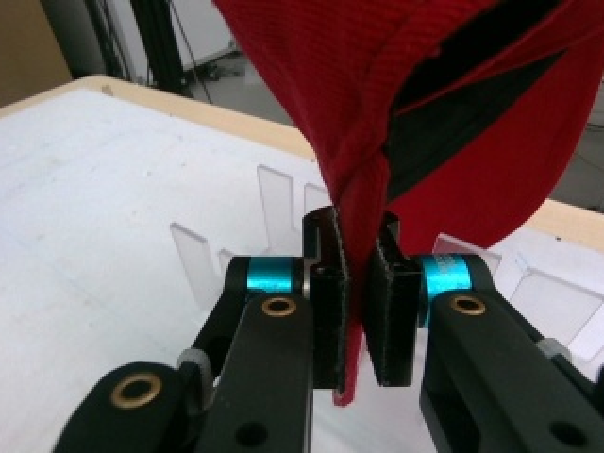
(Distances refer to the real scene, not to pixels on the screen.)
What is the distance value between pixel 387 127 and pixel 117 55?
4.707ft

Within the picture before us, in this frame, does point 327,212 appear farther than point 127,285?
No

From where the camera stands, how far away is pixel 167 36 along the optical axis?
1.29 m

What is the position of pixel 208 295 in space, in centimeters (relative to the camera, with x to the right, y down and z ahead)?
(-5.2, 3.9, 23.0)

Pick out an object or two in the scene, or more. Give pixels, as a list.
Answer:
- clear acrylic rack (282, 221)
- red fabric (433, 104)

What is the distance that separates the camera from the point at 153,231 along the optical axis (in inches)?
12.19

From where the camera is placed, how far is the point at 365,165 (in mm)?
82

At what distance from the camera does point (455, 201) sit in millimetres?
174

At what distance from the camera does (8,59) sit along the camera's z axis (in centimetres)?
156.9

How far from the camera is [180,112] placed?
1.702 ft

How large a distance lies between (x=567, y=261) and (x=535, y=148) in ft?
0.46

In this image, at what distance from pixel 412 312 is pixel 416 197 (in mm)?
100

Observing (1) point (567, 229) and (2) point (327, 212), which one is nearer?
(2) point (327, 212)

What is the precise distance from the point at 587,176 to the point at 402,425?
1571 millimetres

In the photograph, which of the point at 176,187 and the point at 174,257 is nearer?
the point at 174,257

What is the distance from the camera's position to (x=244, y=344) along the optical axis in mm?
61

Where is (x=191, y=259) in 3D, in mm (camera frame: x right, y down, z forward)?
(-57, 17, 213)

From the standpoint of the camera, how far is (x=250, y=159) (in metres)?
0.38
